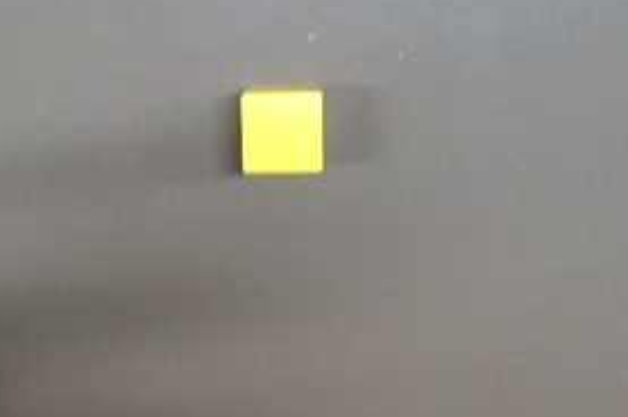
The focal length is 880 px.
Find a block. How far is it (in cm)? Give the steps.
Position in the image: (282, 132)
Opposite edges: (236, 130), (327, 130)
Size in pixels = 327 - 236 = 91 px
Actual size: about 5.5 cm
Depth = focal length * actual size / size in pixels = 880 * 5.5 / 91 = 53.2 cm
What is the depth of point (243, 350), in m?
0.620
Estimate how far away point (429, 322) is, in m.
0.610
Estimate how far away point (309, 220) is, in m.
0.598
